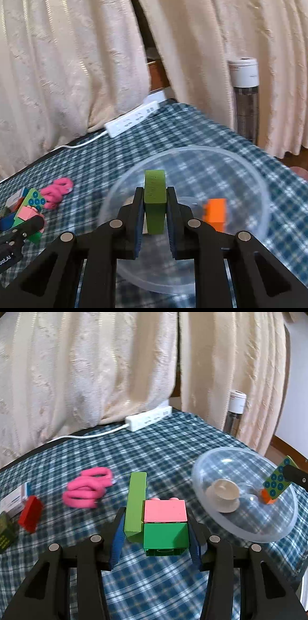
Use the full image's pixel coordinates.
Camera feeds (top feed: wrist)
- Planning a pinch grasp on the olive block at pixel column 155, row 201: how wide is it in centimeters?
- 1.5 cm
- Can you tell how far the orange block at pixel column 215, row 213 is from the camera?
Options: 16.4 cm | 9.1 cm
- 16.4 cm
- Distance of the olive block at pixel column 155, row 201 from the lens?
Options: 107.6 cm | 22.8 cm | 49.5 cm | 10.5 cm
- 10.5 cm
